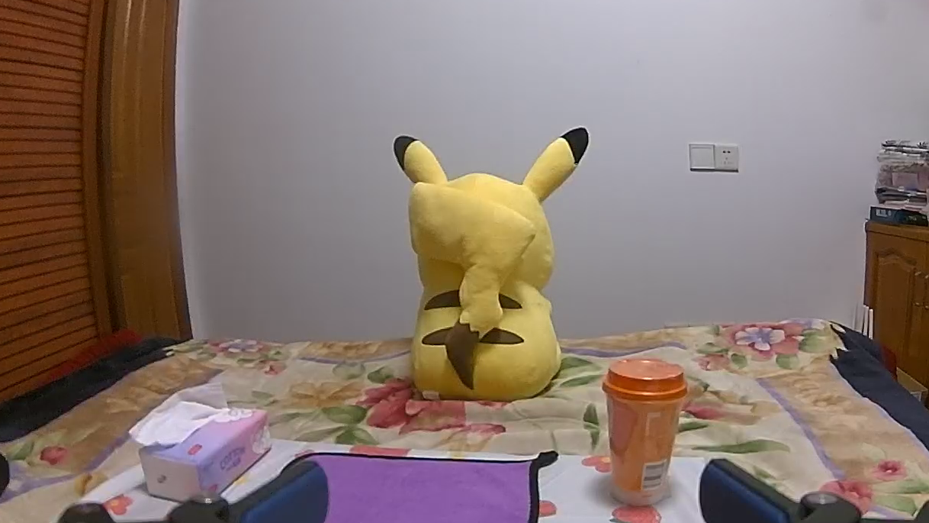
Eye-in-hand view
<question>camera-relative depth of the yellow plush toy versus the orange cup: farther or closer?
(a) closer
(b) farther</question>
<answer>(b) farther</answer>
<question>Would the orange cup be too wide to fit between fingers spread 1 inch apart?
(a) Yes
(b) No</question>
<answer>(a) Yes</answer>
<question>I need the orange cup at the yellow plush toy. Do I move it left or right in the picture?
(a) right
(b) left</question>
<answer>(b) left</answer>
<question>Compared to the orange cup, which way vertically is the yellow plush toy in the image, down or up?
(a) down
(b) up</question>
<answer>(b) up</answer>
